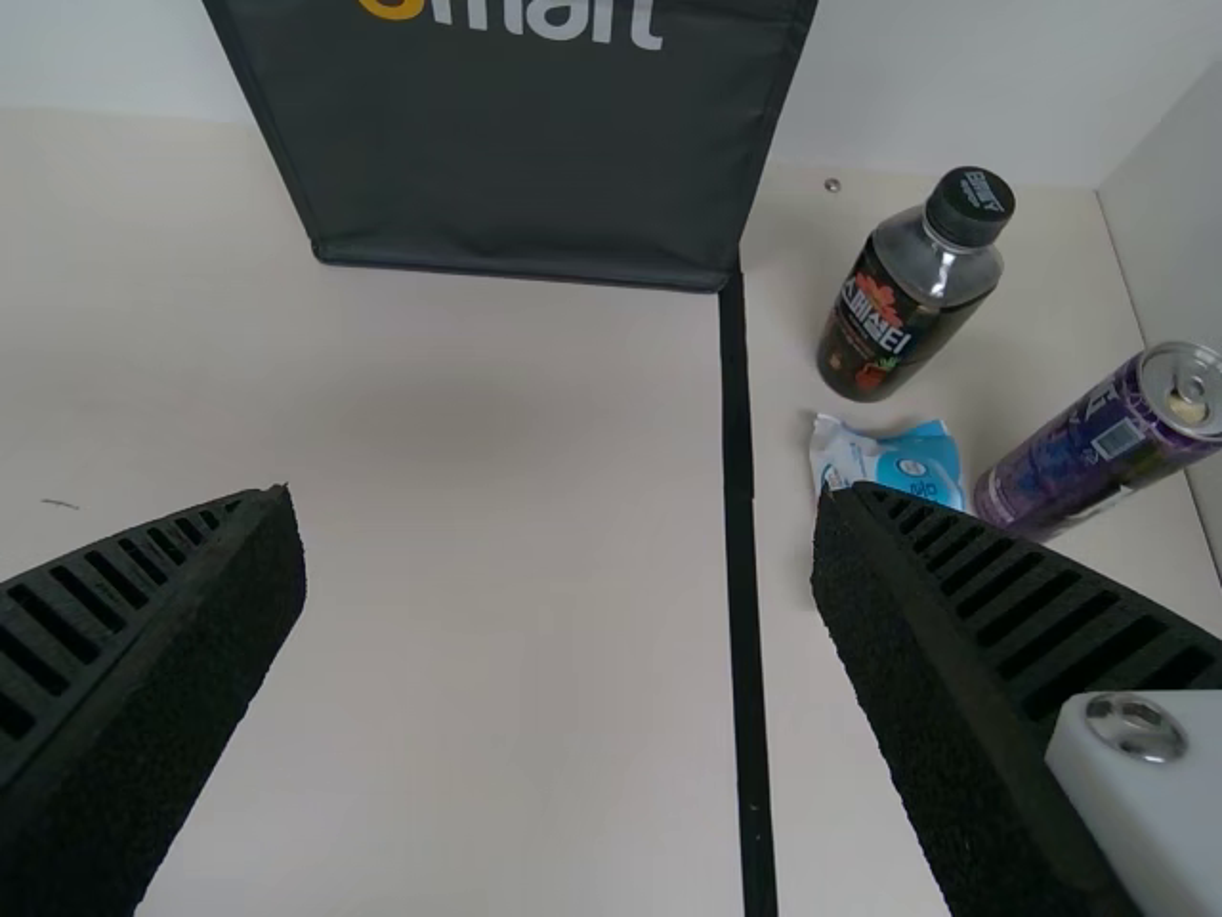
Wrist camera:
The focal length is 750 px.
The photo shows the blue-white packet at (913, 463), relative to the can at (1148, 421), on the left.
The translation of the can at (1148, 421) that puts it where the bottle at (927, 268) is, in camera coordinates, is 8.5 centimetres to the left, 8.4 centimetres up and 4.9 centimetres forward.
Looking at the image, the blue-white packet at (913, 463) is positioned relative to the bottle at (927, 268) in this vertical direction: down.
